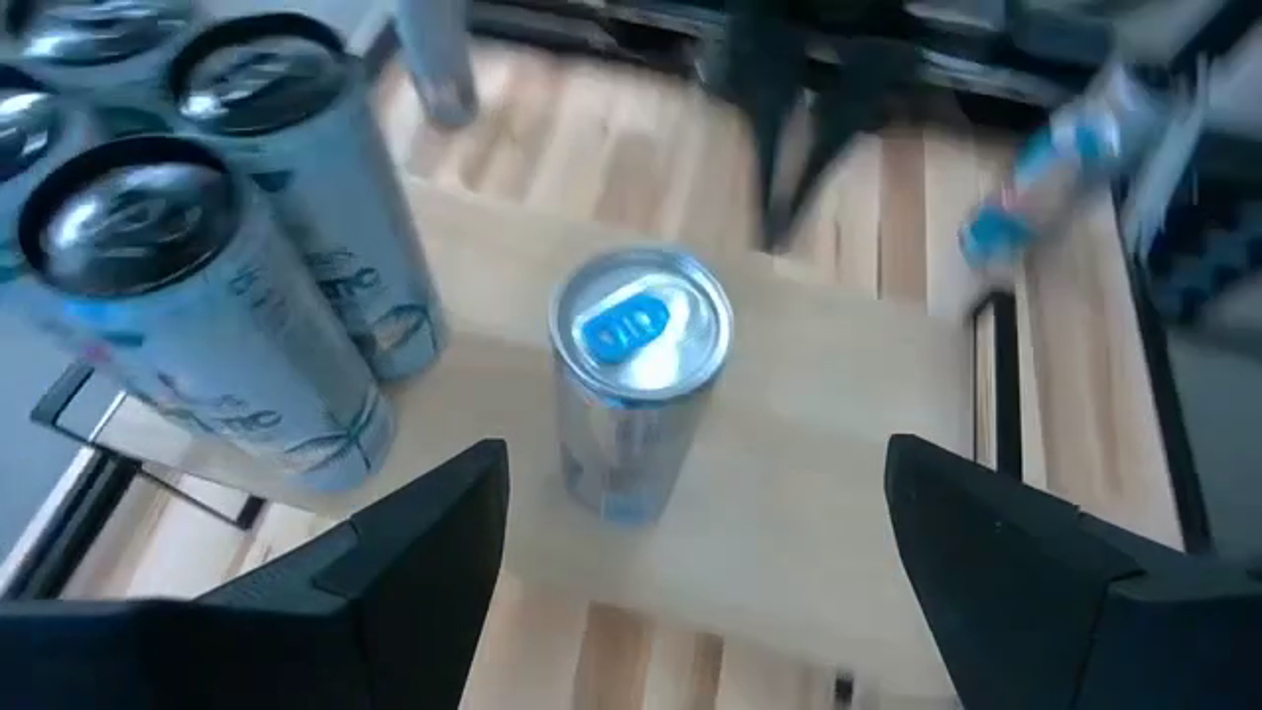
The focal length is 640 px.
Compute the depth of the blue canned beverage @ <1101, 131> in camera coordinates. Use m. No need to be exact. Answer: roughly 0.46 metres
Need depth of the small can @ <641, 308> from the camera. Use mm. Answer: roughly 176 millimetres
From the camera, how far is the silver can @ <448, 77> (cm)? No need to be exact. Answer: roughly 56 centimetres
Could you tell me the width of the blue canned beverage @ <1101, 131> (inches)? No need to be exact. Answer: roughly 2 inches
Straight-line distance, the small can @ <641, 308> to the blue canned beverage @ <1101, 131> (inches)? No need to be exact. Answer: roughly 18 inches
